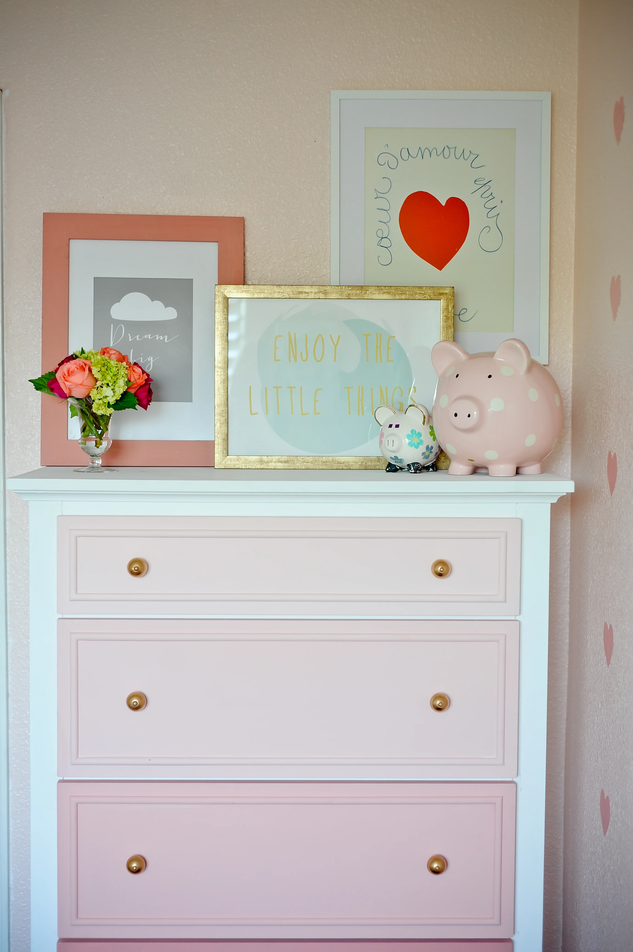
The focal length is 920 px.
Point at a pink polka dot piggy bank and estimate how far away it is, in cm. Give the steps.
Pixel: (495, 409)
Opposite edges: (440, 342), (541, 470)
Apparent span = sqrt((541 - 440)**2 + (470 - 342)**2) = 163 px
Physical span ~ 26.3 cm
Depth = focal length * physical span / apparent span = 920 * 26.3 / 163 = 148.4 cm
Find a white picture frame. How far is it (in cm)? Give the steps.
Pixel: (523, 197)
Opposite edges: (363, 90), (547, 359)
Apparent span = sqrt((547 - 363)**2 + (359 - 90)**2) = 326 px
Physical span ~ 61.7 cm
Depth = focal length * physical span / apparent span = 920 * 61.7 / 326 = 174.1 cm
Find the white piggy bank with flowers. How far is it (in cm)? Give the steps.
Pixel: (407, 438)
Opposite edges: (386, 405), (427, 470)
Apparent span = sqrt((427 - 386)**2 + (470 - 405)**2) = 77 px
Physical span ~ 13.1 cm
Depth = focal length * physical span / apparent span = 920 * 13.1 / 77 = 156.5 cm
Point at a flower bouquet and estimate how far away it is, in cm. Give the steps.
Pixel: (97, 394)
Opposite edges: (95, 471), (102, 347)
Apparent span = sqrt((102 - 95)**2 + (471 - 347)**2) = 124 px
Physical span ~ 20.8 cm
Depth = focal length * physical span / apparent span = 920 * 20.8 / 124 = 154.3 cm
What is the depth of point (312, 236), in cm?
176.1
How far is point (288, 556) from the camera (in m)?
1.47
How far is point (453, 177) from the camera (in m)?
1.75
